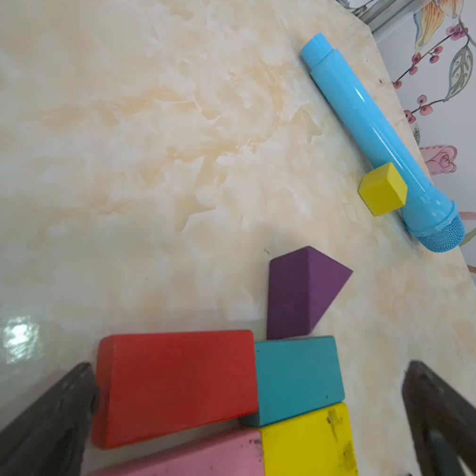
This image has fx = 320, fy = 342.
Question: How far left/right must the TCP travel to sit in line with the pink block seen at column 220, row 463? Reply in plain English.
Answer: Laterally, the pink block seen at column 220, row 463 lies away from the gripper tips by 1.1 centimeters left.

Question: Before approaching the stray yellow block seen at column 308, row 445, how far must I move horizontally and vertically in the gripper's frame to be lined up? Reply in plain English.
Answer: Aligning the claw with the stray yellow block seen at column 308, row 445 in the gripper frame takes 2.4 centimeters right and 6.3 centimeters down.

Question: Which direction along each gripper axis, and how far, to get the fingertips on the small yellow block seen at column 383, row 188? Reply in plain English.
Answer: In the gripper's own frame, the offset from the fingertips to the small yellow block seen at column 383, row 188 is 11.4 centimeters right, 2.6 centimeters down and 18.7 centimeters forward.

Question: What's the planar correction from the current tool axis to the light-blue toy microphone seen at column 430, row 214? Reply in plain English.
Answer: The in-plane displacement from the gripper axis to the light-blue toy microphone seen at column 430, row 214 amounts to 16.9 centimeters right and 5.7 centimeters down.

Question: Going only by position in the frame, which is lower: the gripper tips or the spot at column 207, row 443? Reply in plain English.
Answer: In the frame, the spot at column 207, row 443 appears lower than the gripper tips.

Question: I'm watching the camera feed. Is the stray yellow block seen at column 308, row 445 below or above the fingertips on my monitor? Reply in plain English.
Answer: The stray yellow block seen at column 308, row 445 appears below the fingertips in the shot.

